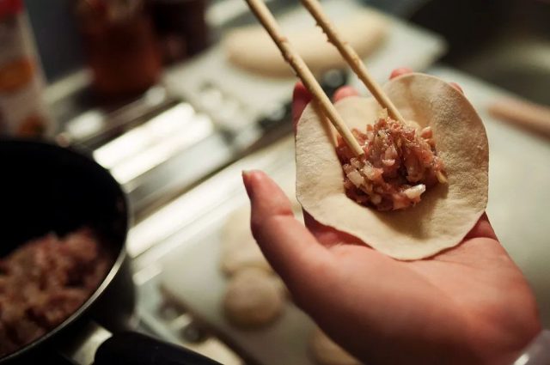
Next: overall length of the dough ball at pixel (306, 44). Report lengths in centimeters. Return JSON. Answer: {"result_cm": 14.2}
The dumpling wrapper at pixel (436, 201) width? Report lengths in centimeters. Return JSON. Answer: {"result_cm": 9.7}
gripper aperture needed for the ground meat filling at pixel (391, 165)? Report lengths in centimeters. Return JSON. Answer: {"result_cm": 4.8}
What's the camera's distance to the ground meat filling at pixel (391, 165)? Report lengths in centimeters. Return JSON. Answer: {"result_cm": 48.7}
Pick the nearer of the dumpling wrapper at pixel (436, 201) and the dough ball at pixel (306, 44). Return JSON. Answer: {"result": "dumpling wrapper"}
